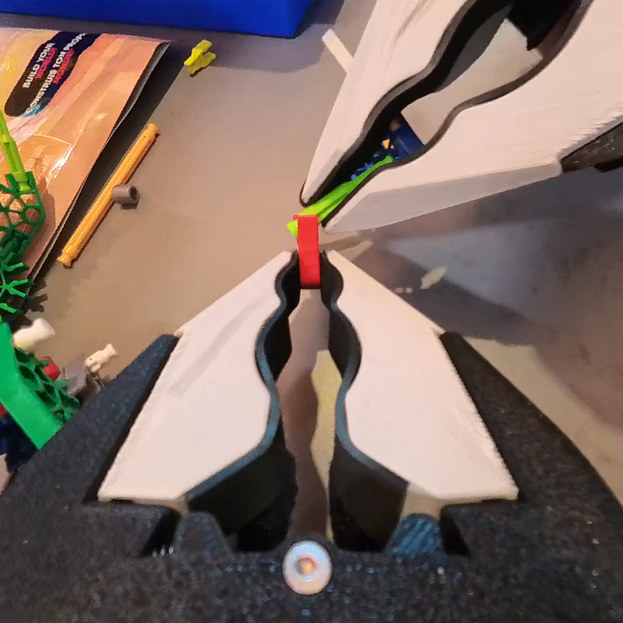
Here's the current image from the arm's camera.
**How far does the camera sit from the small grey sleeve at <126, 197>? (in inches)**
8 inches

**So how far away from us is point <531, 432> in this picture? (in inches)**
3 inches

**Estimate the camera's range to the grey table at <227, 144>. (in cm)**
22 centimeters

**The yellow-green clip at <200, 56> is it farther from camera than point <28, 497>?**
yes

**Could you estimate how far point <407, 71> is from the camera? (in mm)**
102 millimeters

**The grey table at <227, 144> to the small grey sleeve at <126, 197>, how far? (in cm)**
6 centimeters

